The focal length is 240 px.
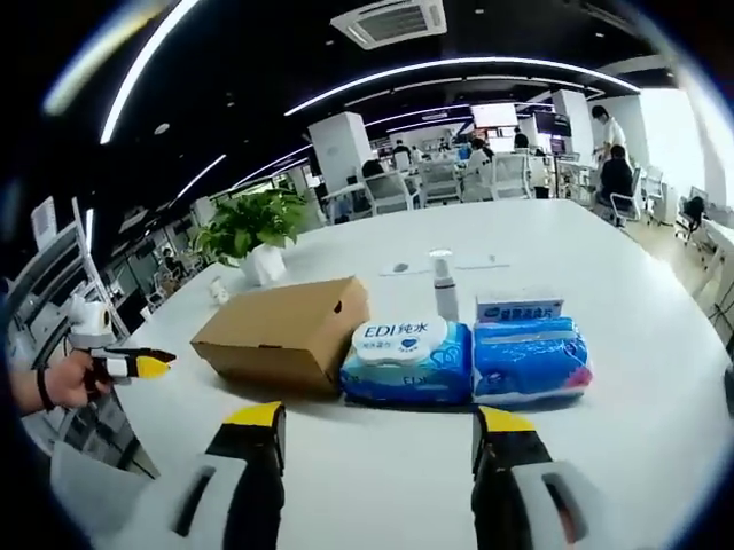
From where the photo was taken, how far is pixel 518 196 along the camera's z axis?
213.0 centimetres

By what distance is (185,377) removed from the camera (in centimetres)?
39.4

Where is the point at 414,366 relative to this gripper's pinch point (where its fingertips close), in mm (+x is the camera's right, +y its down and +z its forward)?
(24, 14, 98)

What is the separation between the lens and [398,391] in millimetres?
243

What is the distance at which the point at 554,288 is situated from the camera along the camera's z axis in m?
0.34

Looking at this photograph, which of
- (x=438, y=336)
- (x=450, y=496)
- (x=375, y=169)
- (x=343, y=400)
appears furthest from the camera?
(x=375, y=169)

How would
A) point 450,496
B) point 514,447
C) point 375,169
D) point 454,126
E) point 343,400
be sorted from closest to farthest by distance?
point 514,447
point 450,496
point 343,400
point 375,169
point 454,126

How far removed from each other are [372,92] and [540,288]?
553.5cm

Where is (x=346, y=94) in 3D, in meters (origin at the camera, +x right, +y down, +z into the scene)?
(-0.639, -4.134, 3.665)

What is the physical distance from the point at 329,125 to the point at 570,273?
18.432 feet

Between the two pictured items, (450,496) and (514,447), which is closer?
(514,447)

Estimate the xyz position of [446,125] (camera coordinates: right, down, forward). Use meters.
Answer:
(1.762, -4.361, 4.899)

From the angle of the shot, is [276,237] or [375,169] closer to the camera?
[276,237]

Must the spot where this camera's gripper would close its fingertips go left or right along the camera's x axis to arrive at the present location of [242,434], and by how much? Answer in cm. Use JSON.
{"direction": "left", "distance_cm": 6.5}

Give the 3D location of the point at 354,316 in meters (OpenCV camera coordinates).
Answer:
(-0.032, 0.030, 0.333)

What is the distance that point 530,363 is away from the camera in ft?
0.62

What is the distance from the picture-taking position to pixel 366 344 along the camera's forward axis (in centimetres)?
26.4

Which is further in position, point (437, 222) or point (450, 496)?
point (437, 222)

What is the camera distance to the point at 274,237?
2.124 ft

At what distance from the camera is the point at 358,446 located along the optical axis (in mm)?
220

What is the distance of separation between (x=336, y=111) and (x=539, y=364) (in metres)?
6.08

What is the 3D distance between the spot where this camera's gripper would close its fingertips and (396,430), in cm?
13.4

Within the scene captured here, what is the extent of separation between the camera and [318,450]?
0.730 feet

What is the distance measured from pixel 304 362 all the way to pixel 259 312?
5.56 inches

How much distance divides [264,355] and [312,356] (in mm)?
76

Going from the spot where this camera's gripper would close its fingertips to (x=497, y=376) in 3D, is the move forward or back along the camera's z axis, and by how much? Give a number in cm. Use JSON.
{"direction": "forward", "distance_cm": 7.2}

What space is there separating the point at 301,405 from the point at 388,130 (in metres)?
6.77
